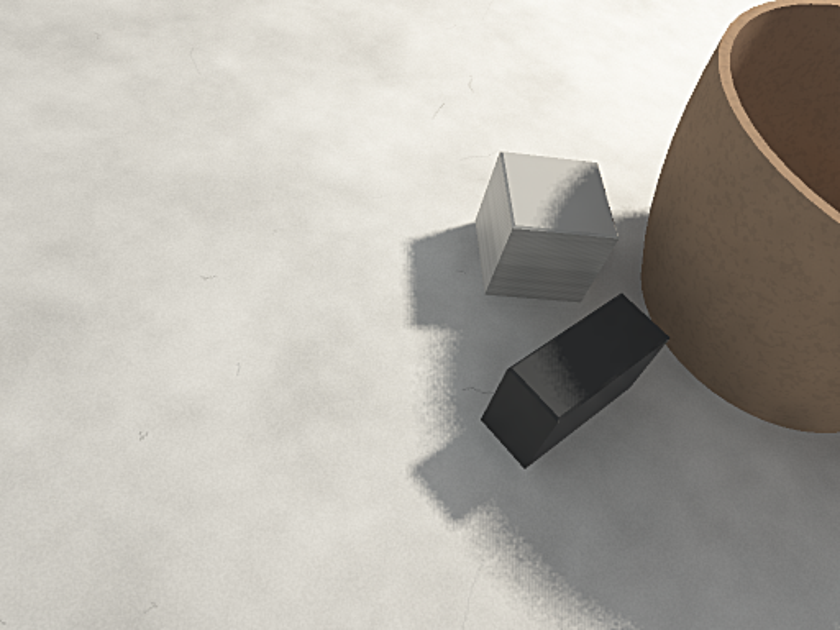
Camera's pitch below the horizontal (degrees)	52
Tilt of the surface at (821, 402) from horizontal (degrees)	76
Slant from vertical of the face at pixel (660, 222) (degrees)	12
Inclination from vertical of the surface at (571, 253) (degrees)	0
